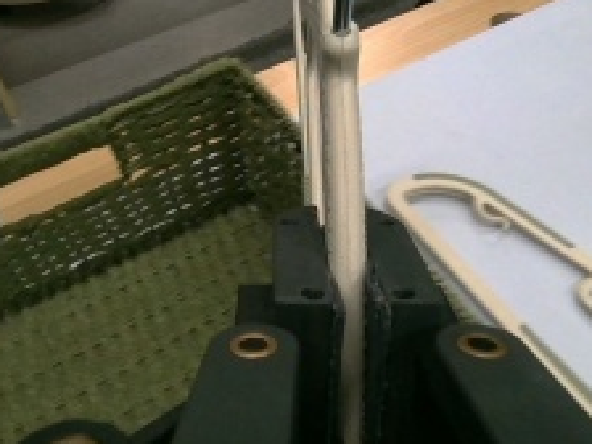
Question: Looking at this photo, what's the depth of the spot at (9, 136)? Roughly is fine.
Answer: It's 140 centimetres away.

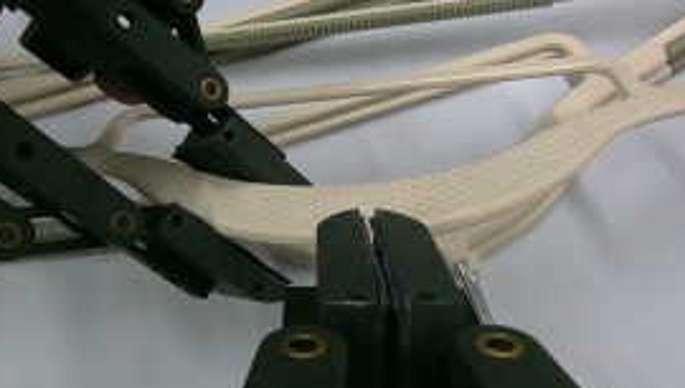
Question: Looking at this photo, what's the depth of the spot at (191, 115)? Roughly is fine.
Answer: It's 14 centimetres away.

